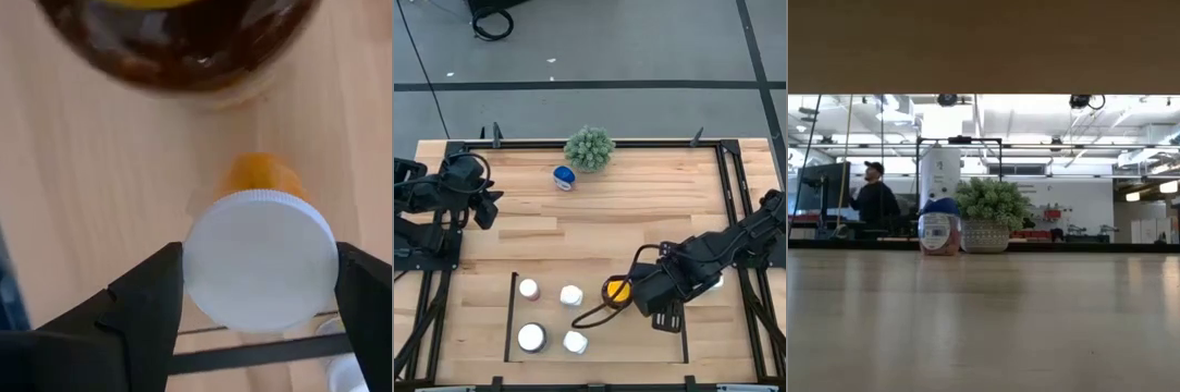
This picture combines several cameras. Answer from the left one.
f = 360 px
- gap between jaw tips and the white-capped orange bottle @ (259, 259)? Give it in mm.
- Approx. 8 mm.
